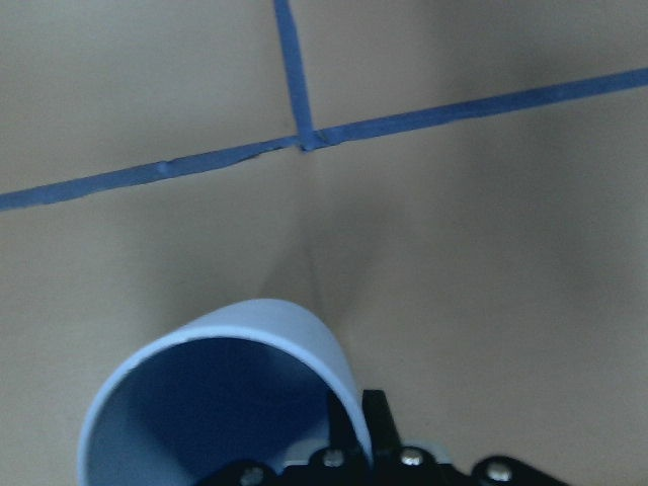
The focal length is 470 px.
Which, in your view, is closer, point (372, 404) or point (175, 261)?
point (372, 404)

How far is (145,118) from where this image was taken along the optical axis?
241 millimetres

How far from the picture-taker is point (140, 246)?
0.243 m

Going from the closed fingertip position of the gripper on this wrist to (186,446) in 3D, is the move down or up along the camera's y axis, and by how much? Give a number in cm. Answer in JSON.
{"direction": "down", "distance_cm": 2.4}

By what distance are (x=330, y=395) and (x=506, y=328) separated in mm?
131

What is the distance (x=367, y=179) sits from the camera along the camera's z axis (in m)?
0.245

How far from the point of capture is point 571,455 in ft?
0.826

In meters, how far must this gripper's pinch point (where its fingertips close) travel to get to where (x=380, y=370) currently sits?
0.089

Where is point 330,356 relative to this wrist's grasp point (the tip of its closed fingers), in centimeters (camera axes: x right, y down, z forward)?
(-1.1, -1.7, 0.9)

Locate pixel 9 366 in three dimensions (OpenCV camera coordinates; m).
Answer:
(-0.166, 0.065, 0.243)

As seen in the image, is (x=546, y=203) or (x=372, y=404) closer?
(x=372, y=404)

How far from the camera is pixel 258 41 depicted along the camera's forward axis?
0.790 feet

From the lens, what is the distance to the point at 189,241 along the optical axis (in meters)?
0.243

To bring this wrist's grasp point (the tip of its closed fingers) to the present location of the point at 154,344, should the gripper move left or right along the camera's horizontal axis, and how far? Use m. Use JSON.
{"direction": "left", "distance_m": 0.065}

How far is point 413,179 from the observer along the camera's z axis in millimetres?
245

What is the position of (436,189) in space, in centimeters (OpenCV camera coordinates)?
(5.7, -2.8, 24.6)

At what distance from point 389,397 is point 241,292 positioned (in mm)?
96

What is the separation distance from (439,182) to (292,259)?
0.286ft

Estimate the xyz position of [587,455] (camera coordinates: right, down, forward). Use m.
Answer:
(0.140, 0.115, 0.252)

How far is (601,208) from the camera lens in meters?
0.248

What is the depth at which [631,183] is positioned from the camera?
0.815 feet

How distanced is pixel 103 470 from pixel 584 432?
0.236 m

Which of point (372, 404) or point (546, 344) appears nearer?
point (372, 404)

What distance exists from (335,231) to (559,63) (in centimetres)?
14.7

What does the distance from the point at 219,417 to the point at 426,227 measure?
0.138m
